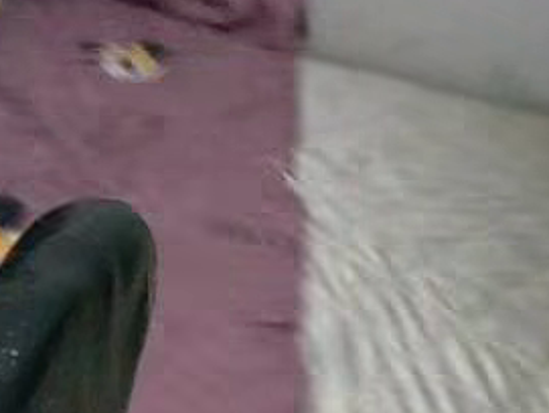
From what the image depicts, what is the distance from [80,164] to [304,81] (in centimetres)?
53.5

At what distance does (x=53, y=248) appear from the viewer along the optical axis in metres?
0.09

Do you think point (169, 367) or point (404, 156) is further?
point (404, 156)

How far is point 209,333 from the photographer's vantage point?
70.9 centimetres

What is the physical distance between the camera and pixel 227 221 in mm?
863

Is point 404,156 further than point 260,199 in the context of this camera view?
Yes

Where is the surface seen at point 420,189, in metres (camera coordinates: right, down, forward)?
(0.197, -0.023, 1.091)

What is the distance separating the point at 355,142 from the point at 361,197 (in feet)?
0.54

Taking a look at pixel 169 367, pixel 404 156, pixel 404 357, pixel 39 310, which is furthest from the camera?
pixel 404 156

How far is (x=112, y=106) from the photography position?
3.332ft

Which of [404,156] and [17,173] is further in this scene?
[404,156]

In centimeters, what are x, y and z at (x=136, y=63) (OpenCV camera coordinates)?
(-18.3, -19.3, 114.1)

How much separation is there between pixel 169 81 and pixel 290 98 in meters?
0.18

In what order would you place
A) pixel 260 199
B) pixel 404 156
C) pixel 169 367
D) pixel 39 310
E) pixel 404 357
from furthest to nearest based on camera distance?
pixel 404 156 > pixel 260 199 > pixel 404 357 > pixel 169 367 > pixel 39 310

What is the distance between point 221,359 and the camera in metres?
0.68

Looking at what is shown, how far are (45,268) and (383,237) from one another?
0.89 meters

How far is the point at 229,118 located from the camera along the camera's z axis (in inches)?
42.00

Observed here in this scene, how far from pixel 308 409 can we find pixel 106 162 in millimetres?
380

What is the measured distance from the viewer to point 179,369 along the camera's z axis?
26.01 inches

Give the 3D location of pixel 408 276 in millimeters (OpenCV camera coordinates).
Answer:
(148, 77, 891)

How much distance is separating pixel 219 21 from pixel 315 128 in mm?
260

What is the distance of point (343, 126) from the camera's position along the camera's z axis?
1216 millimetres

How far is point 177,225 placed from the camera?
2.752 feet
